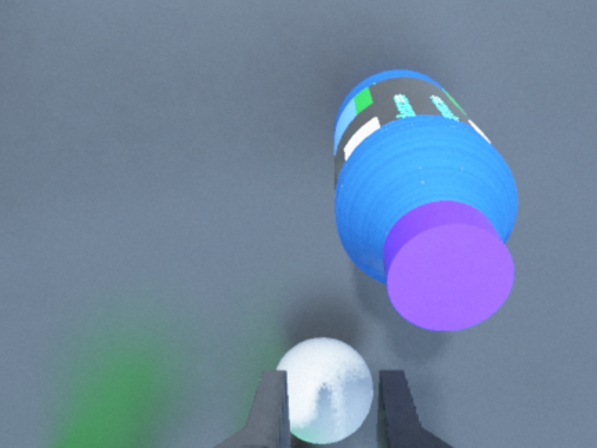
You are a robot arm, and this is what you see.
**Please compute the straight-line distance between the ball near x=326, y=390 and the bottle near x=423, y=201.**
approx. 13.7 cm

**From this vantage point, how far off is the ball near x=326, y=390?**
approx. 24.2 cm

**is the bottle near x=423, y=201 closer than 20 cm to the camera
Answer yes or no.**
yes

**Q: distance between pixel x=583, y=176 and pixel x=232, y=429?**
approx. 23.4 cm

**From the camera, how far is pixel x=310, y=32?**
approx. 21.5 cm

**From the camera, how far is pixel x=413, y=302?**
approx. 12.9 cm

**How far away does pixel x=232, y=429 sit from the point where this was shot?**
approx. 31.7 cm

**Depth reading at pixel x=75, y=190?**
approx. 25.3 cm

